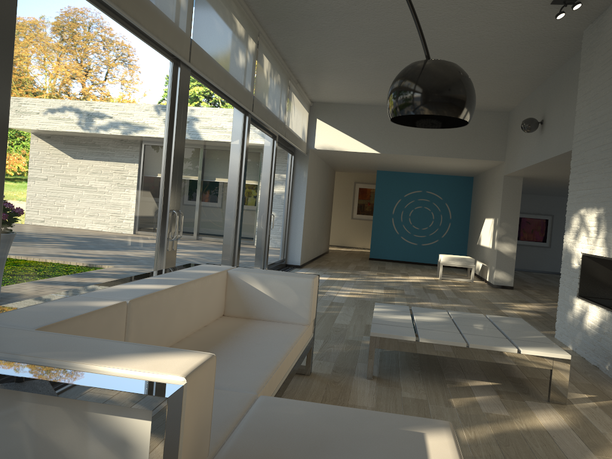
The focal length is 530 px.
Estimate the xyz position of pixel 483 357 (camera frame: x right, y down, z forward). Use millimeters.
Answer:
(1107, 843, 3309)

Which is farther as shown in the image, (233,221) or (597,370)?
(233,221)

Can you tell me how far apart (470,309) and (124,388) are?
603cm

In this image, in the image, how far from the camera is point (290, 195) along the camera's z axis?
9.65 meters

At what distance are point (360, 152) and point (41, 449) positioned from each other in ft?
28.7

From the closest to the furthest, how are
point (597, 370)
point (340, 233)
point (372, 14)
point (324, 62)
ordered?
point (597, 370), point (372, 14), point (324, 62), point (340, 233)

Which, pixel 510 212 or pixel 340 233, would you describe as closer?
pixel 510 212

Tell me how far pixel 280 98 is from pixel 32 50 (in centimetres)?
497

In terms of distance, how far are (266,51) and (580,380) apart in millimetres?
4673

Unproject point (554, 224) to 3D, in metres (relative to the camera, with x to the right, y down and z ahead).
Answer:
(6.24, 0.04, 13.31)

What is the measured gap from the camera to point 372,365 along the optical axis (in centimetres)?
341

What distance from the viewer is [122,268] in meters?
3.40

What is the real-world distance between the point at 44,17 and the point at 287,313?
6.52 feet

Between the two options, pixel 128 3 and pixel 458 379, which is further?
pixel 458 379

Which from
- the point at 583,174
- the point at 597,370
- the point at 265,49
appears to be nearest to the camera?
the point at 597,370

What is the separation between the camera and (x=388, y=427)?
67.6 inches

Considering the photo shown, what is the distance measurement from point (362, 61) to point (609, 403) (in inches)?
195

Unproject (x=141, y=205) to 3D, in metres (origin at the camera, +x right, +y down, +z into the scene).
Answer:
(-1.12, -0.12, 3.59)

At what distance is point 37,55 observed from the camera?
244 cm

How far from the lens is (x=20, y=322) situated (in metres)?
1.55

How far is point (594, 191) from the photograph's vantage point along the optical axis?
15.1 ft

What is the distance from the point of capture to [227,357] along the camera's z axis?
7.73ft

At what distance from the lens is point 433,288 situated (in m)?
8.35
